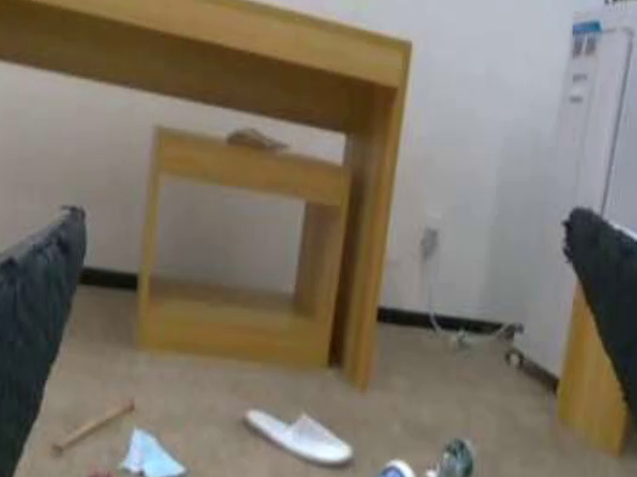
Q: Which object has the greater depth, pixel [241, 124] or pixel [243, 79]?
A: pixel [241, 124]
Q: Which object has the greater depth, pixel [275, 63] or pixel [152, 453]?
A: pixel [275, 63]
Q: Which object has the greater depth, pixel [435, 387] or pixel [455, 23]?
A: pixel [455, 23]
